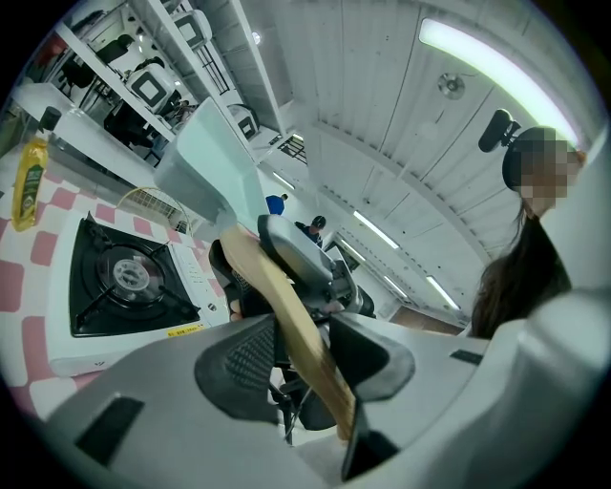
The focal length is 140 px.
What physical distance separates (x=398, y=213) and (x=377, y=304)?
372.1 centimetres

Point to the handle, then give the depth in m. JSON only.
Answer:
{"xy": [286, 315], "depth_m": 0.082}

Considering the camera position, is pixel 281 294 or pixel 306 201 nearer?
pixel 281 294

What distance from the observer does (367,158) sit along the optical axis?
6.084 ft

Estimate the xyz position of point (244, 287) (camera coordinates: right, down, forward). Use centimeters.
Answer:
(-4.7, 3.5, 10.6)

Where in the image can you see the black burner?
(124, 282)

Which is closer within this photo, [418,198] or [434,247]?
[418,198]

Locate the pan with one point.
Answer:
(206, 162)

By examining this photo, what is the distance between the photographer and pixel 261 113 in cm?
121.9

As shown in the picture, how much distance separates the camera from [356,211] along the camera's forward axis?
2.915 m

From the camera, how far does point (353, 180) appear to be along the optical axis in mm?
2818

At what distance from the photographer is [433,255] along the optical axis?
2.503 meters

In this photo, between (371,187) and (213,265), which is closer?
(213,265)

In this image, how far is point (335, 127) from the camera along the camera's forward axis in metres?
1.981

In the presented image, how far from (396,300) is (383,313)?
0.712 metres

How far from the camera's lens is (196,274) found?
12.13 inches

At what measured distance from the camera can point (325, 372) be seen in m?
0.072

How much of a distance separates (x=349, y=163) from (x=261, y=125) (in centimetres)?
173.5

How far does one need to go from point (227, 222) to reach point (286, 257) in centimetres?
4.8

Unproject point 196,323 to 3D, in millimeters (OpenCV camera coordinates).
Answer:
(-197, 146, 207)
